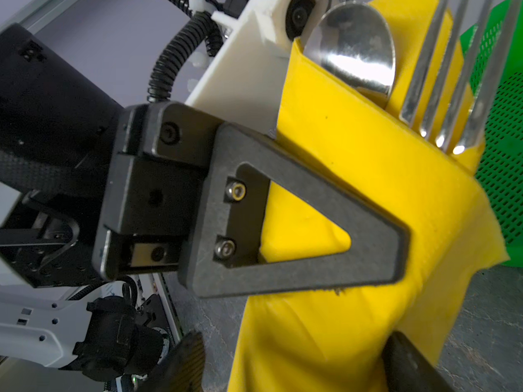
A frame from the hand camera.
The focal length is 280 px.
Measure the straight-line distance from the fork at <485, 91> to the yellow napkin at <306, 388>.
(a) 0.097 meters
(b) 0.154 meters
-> (a)
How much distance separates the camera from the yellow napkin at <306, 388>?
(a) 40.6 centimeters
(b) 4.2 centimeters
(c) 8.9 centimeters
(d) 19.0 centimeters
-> (c)
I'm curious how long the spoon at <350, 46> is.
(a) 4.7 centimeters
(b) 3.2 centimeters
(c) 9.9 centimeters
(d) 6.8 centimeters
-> (b)
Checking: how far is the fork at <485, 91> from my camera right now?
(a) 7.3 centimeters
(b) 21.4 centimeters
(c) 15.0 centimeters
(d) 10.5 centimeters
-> (a)
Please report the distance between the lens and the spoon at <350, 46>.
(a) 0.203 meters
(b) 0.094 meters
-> (b)
